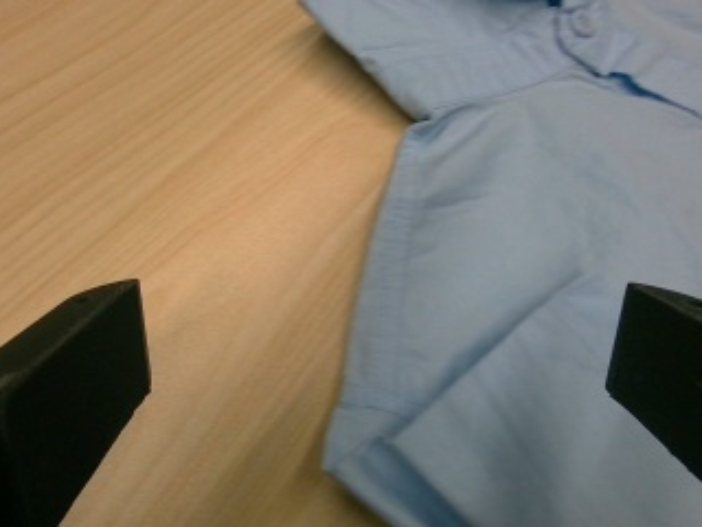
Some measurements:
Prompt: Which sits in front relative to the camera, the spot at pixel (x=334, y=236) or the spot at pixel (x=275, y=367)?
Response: spot at pixel (x=275, y=367)

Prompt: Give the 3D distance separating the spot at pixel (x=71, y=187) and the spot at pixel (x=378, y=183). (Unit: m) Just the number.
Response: 0.106

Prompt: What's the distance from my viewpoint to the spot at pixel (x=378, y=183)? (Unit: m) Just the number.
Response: 0.166

